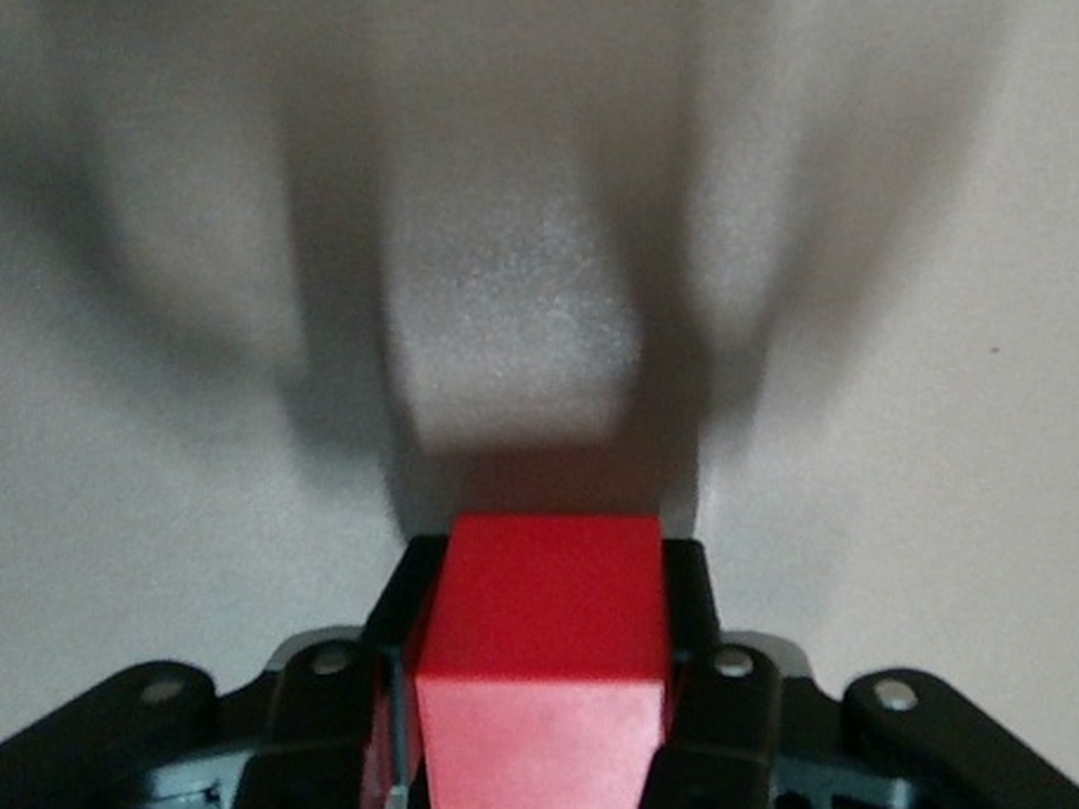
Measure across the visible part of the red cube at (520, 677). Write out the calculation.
True span ≈ 3.3 cm
Opposite edges: (417, 677), (668, 677)
Span in pixels = 668 − 417 = 251 px
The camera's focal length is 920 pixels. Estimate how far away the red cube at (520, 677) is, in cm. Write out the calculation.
Distance = focal length × true span ÷ span in pixels = 920 × 3.3 ÷ 251 = 12.1 cm
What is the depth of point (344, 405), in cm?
13.8
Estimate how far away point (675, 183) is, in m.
0.121
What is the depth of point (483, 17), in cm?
10.8
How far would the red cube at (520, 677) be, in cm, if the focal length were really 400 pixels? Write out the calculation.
Distance = focal length × true span ÷ span in pixels = 400 × 3.3 ÷ 251 = 5.3 cm
